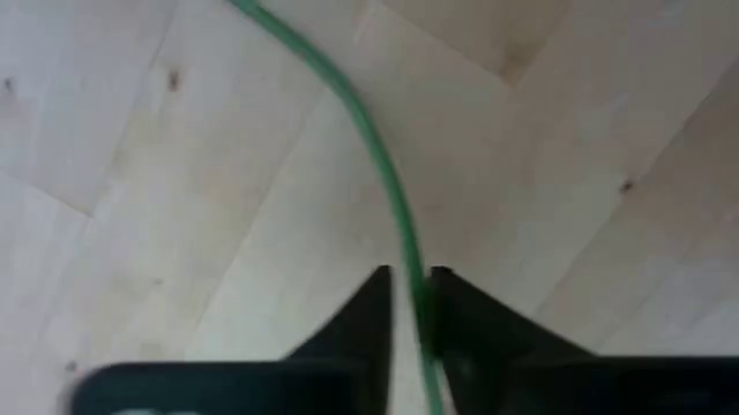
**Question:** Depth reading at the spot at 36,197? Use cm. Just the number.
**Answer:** 11.8

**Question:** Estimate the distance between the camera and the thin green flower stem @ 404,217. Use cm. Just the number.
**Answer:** 11.3

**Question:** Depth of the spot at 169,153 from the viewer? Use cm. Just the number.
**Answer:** 11.2

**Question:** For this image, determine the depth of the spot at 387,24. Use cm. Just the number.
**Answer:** 10.0

